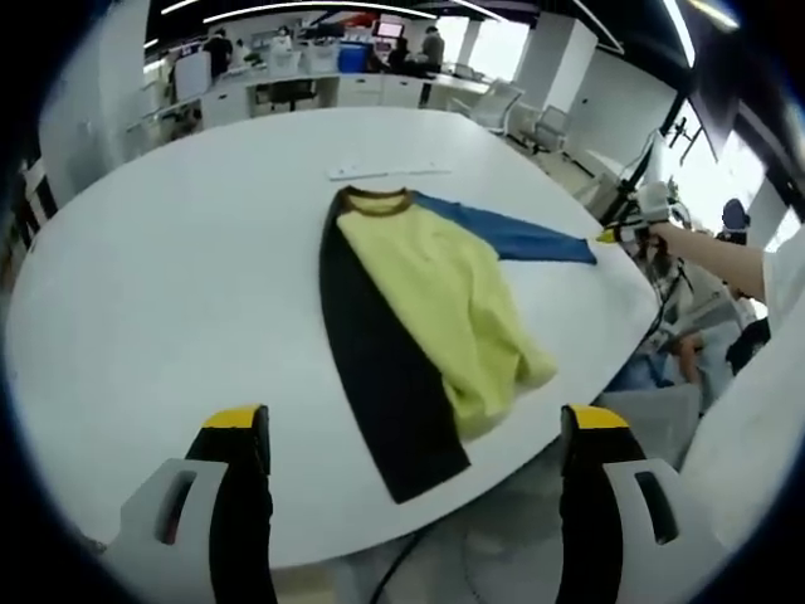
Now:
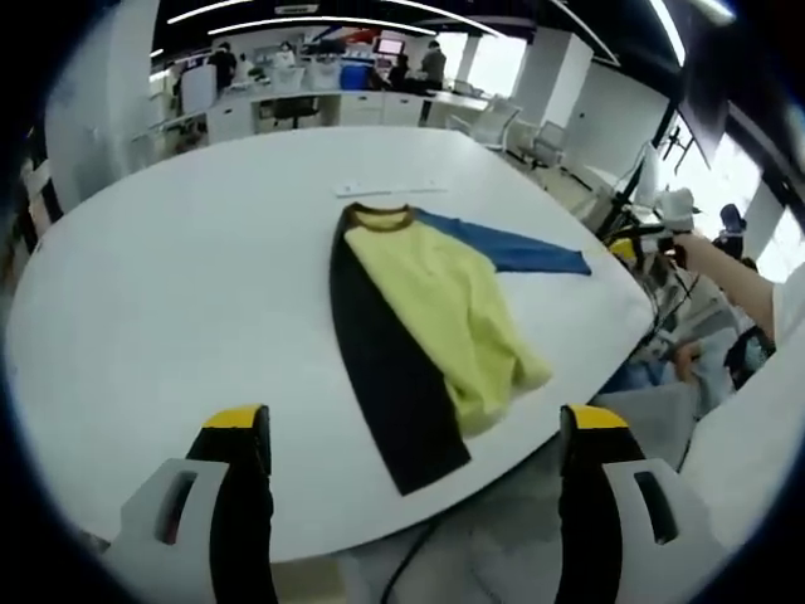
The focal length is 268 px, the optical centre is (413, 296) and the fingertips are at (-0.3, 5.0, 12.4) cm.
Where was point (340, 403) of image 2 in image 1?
[332, 402]
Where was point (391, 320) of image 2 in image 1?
[385, 311]
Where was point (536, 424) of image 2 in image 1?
[539, 426]
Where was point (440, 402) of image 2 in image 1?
[438, 403]
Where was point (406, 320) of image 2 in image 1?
[401, 312]
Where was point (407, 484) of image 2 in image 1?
[401, 491]
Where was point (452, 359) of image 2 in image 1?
[450, 355]
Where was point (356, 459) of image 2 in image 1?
[351, 464]
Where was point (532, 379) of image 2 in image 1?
[536, 376]
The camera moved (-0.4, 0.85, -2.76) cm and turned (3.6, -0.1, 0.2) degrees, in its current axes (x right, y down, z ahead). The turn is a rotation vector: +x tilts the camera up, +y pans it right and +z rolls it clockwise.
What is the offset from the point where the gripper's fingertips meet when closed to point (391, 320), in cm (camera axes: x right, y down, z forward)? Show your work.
In image 1: (385, 311)
Lens distortion: small
With the camera's turn undone = (385, 311) rotated by (-3.6, 0.1, -0.2) degrees = (385, 328)
Disparity in y = 328 − 320 = 8 px, too small to triangulate
Depth ≈ 34.3 cm
Right of the camera = (x − centre x) × depth ÷ focal length = (391 − 413) × 34.3 ÷ 268 = -2.8 cm
Down from the camera = (y − centre y) × depth ÷ focal length = (320 − 296) × 34.3 ÷ 268 = 3.1 cm
From the fingertips = (right, down, depth) − fingertips = (-2.8, 3.1, 34.3) − (-0.3, 5.0, 12.4) = (-2.5, -1.9, 21.9) cm
Between the fingers? no
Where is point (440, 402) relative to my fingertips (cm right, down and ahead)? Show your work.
In image 1: (438, 403)
Lens distortion: small
With the camera's turn undone = (438, 403) rotated by (-3.6, 0.1, -0.2) degrees = (440, 423)
Disparity in y = 423 − 402 = 21 px
Pixels from centre = 423 − 296 = 127 px
Depth = (focal length × move down − pixels from centre × move ahead) ÷ disparity = (268 × 0.85 − 127 × (-2.76)) ÷ 21 = (227.8 − (-350.52)) ÷ 21 = 578.32 ÷ 21 = 27.5 cm
Right of the camera ≈ 3.0 cm
Down from the camera ≈ 11.6 cm
From the fingertips = (right, down, depth) − fingertips = (3.0, 11.6, 27.5) − (-0.3, 5.0, 12.4) = (3.3, 6.6, 15.1) cm
Between the fingers? no
